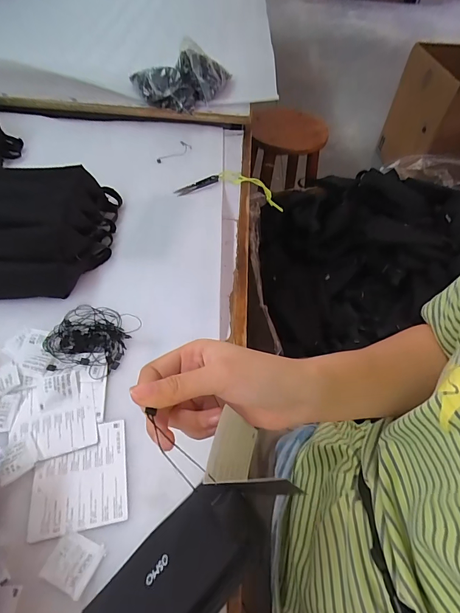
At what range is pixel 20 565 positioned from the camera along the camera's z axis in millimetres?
315

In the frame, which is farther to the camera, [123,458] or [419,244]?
[419,244]

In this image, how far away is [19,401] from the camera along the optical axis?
15.99 inches

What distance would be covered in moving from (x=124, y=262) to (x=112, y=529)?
356 mm

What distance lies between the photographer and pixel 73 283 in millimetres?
507

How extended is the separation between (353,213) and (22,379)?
0.809 metres

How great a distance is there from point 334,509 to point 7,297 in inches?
18.71

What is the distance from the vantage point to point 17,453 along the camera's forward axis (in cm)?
36.9

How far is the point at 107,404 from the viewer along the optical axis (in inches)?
16.23

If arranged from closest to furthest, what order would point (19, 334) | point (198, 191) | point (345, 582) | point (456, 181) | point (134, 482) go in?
point (345, 582) → point (134, 482) → point (19, 334) → point (198, 191) → point (456, 181)

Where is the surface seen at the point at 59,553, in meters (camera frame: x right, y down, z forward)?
(-0.152, 0.220, 0.321)

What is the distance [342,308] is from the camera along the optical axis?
2.914ft

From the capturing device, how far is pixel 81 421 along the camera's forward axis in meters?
0.398

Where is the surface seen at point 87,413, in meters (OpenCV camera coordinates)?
(-0.159, 0.119, 0.403)

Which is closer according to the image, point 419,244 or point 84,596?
point 84,596

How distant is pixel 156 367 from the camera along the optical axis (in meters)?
0.258

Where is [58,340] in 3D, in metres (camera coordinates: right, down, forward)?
(-0.215, 0.043, 0.452)

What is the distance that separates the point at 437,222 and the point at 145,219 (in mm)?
734

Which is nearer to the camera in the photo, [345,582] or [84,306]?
[345,582]

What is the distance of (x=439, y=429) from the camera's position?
9.37 inches

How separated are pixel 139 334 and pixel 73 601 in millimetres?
272

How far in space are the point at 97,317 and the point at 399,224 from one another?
748mm

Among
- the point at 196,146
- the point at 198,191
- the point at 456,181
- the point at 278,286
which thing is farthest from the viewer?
the point at 456,181
